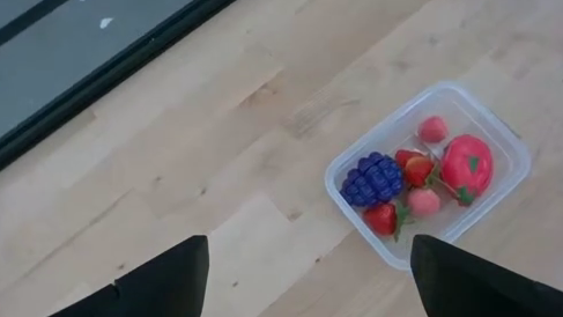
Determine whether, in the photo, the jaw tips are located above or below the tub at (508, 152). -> below
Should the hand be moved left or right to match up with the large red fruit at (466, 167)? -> right
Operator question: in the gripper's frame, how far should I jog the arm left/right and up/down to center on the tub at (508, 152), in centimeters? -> right: 22.0; down: 3.7
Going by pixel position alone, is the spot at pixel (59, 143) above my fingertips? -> yes
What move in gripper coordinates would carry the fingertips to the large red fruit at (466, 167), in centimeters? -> right: 16.3; down: 4.3; forward: 23.7
